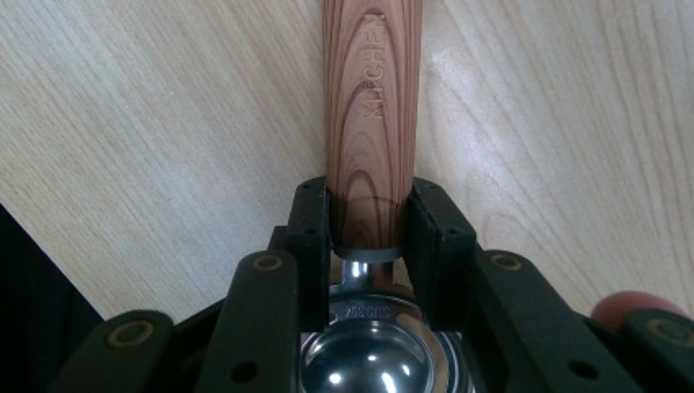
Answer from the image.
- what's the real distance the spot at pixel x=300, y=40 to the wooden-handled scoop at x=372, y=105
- About 3.1 centimeters.
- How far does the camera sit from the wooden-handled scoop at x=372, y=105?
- That's 7.8 centimeters.
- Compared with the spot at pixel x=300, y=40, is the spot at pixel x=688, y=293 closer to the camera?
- No.
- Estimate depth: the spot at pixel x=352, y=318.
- It's roughly 8.6 centimeters from the lens.
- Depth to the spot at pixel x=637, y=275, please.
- Looks like 11.4 centimeters.
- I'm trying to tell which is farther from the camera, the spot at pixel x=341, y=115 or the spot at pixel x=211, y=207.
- The spot at pixel x=211, y=207 lies farther out.
